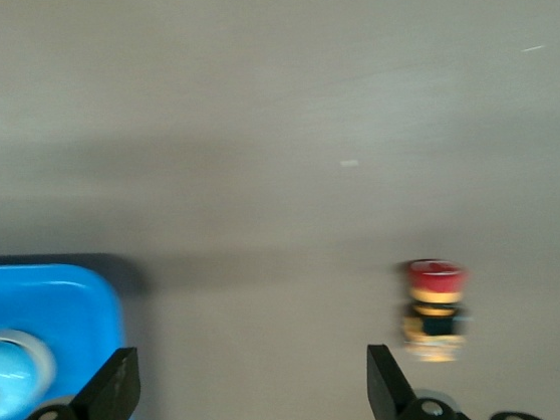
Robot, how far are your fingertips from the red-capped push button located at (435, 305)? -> 0.194 m
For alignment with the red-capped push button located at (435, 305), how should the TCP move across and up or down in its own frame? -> right by 0.135 m and down by 0.030 m
